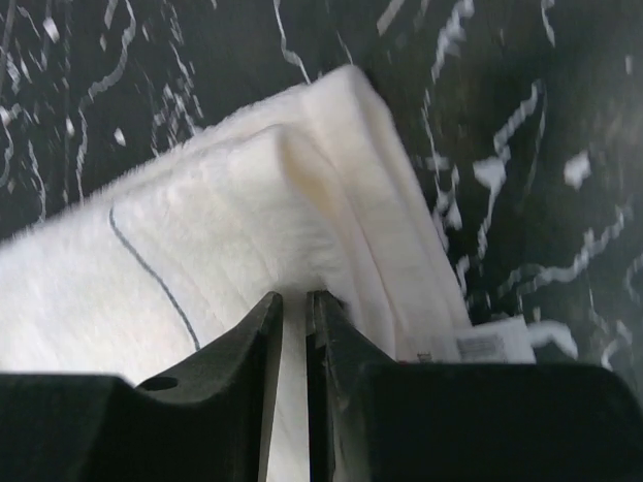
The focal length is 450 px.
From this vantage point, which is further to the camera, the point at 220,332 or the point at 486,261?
the point at 220,332

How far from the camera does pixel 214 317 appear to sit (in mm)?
164

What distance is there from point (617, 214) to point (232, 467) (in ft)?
0.358

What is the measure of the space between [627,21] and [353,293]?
9.6 centimetres

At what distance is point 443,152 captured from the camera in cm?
12.7

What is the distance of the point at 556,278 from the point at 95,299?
172 mm

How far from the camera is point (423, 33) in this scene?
0.121m

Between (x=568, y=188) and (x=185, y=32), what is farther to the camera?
(x=185, y=32)

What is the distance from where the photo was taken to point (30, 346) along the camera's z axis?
0.692 ft

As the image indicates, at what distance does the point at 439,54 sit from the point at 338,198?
0.048 metres

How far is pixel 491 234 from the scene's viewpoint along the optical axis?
127mm

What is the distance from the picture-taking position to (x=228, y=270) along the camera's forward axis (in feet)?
0.508

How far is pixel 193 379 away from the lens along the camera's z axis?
74 millimetres

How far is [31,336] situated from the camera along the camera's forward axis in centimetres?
20.9

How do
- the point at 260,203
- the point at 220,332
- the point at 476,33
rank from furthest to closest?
the point at 220,332 → the point at 260,203 → the point at 476,33

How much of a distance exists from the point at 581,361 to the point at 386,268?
0.061 meters

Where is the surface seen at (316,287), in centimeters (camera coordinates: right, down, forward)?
(-0.2, 1.5, 14.3)

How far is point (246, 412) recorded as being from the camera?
0.075 m

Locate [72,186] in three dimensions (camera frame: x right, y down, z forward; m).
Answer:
(-0.105, -0.023, 0.188)

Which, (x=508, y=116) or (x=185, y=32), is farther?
(x=185, y=32)

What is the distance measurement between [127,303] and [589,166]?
0.548 feet

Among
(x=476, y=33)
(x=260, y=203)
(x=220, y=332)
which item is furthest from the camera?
(x=220, y=332)

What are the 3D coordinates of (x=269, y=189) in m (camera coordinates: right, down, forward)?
(-0.016, -0.016, 0.136)
